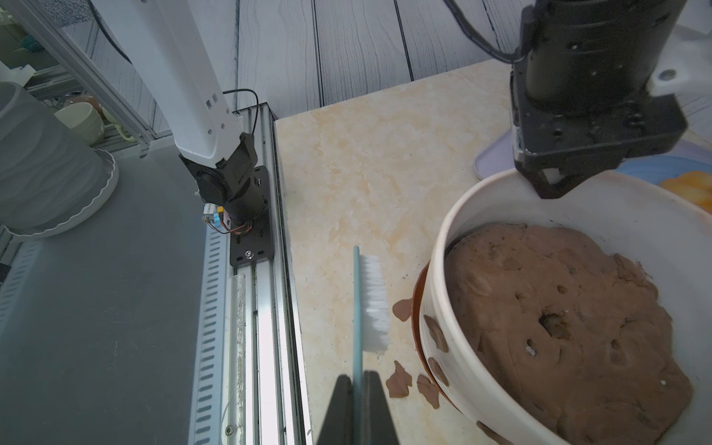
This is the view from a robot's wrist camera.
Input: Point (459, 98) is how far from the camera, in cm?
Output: 52.0 centimeters
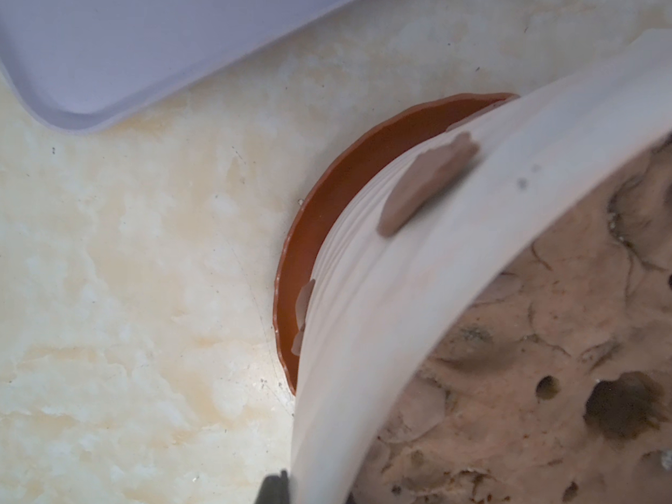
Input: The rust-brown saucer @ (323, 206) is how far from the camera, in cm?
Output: 19.9 centimeters
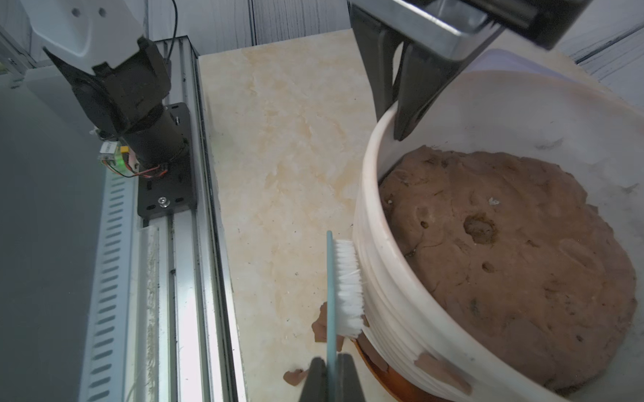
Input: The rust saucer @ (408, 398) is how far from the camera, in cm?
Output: 20.3 centimeters
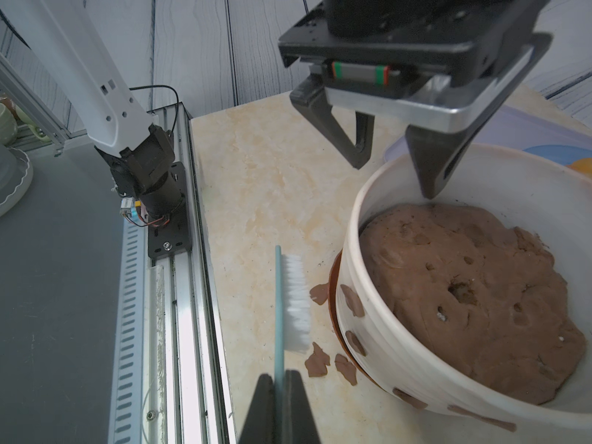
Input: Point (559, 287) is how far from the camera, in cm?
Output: 21.8 centimeters
